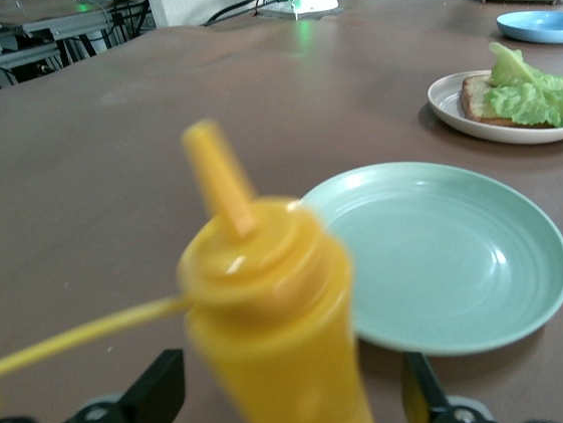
Need the vertical delta between the gripper's pointing axis and the bottle at [275, 325] in gripper coordinates. No need to be exact. -> 0.04 metres up
